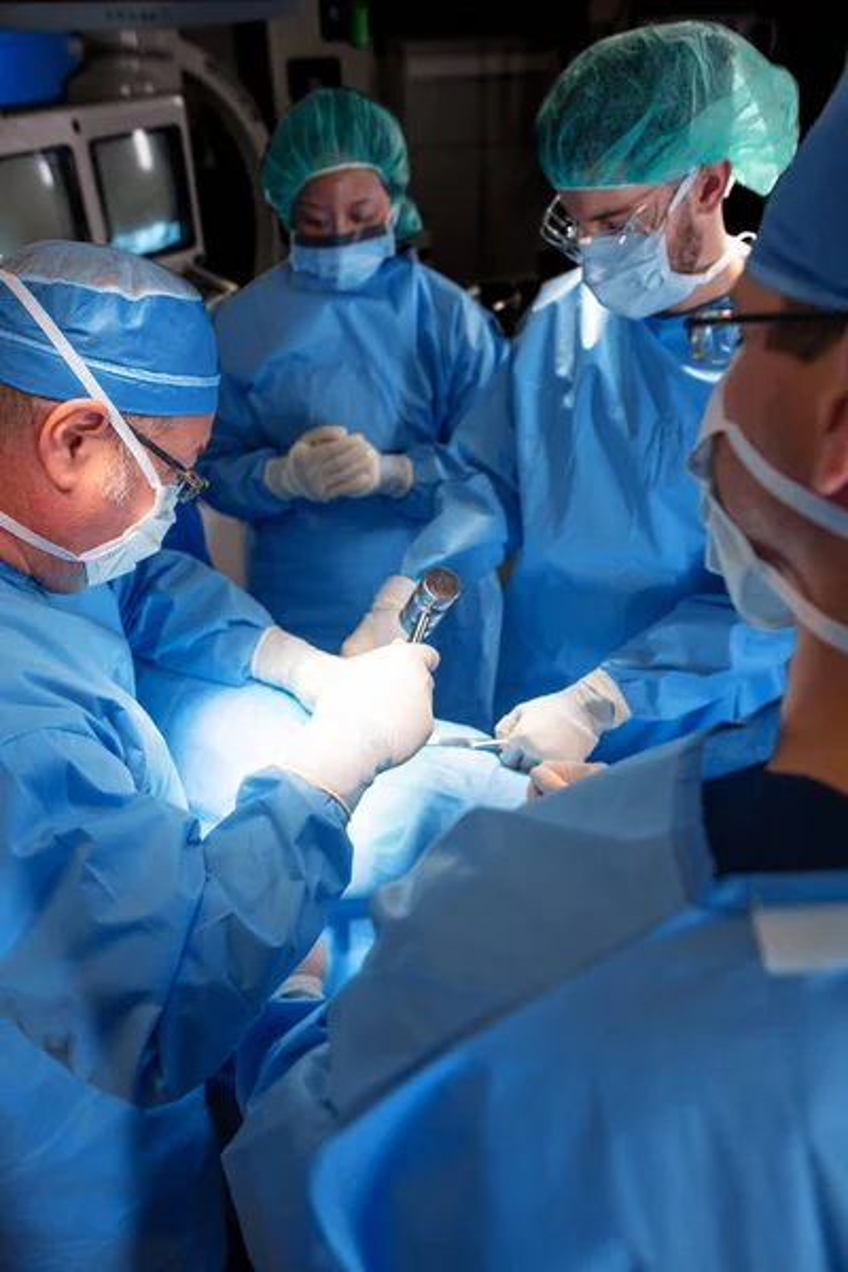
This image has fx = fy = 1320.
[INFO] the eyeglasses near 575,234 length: 0.5 feet
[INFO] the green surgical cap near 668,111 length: 0.9 feet
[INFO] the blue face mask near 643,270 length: 0.5 feet
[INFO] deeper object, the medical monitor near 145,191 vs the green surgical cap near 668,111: the medical monitor
